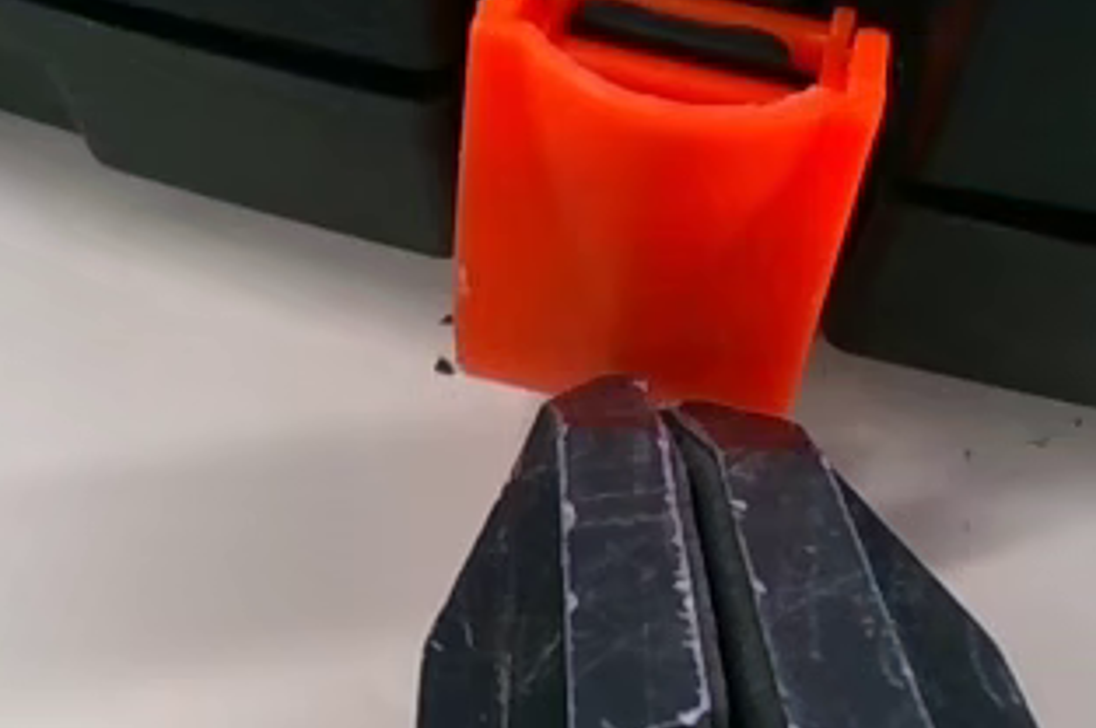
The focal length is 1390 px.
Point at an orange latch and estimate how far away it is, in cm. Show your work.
Location: (667, 190)
Edges: (461, 150), (844, 233)
Span in pixels = √((844 − 461)² + (233 − 150)²) = 392 px
Real span ≈ 2.8 cm
Depth = focal length × real span / span in pixels = 1390 × 2.8 / 392 = 9.9 cm
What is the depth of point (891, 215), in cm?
10.9
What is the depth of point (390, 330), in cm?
13.2
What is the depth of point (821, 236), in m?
0.096
